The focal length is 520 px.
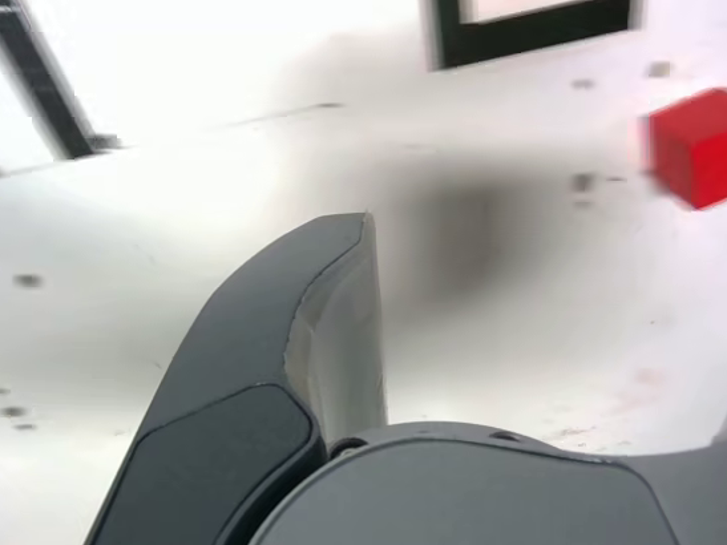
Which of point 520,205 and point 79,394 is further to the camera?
point 79,394

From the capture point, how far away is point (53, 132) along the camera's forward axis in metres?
0.248

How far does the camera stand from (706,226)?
0.312 meters

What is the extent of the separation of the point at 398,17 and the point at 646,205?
182 millimetres

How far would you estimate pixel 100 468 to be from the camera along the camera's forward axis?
1.295 ft

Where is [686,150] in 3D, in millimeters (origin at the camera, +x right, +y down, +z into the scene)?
(154, -58, 243)

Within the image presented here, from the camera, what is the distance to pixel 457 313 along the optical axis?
0.334 m

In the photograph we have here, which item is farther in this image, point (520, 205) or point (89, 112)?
point (520, 205)

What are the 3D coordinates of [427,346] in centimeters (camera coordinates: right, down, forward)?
(4.3, 4.9, 34.9)

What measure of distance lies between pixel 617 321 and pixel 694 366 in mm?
90

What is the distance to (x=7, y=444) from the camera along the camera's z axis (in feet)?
1.220

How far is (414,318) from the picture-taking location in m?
0.334

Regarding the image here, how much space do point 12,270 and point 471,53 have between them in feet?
0.892

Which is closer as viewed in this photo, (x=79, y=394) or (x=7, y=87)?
(x=7, y=87)

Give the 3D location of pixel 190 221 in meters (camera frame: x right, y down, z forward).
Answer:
(-0.094, -0.028, 0.281)

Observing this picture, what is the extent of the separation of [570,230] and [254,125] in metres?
0.190

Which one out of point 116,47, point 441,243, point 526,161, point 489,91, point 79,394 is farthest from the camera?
point 79,394

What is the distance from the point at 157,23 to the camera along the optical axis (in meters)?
0.225

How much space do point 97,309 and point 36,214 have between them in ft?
0.216

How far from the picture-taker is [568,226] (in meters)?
0.304

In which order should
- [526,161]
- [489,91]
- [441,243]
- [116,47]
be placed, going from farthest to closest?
[441,243], [526,161], [489,91], [116,47]

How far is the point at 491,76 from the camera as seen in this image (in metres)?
0.250

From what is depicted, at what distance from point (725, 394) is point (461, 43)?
35.5 cm
